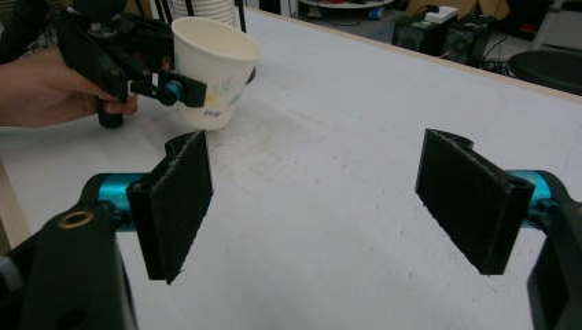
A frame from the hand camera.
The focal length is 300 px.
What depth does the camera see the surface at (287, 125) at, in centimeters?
32.8 cm
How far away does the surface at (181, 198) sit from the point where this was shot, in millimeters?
83 mm
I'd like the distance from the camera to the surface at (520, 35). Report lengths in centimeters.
217.7 cm
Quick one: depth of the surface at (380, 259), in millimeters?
205 mm
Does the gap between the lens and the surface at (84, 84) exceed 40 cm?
no
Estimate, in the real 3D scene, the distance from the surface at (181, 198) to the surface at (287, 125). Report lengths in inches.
9.9 in
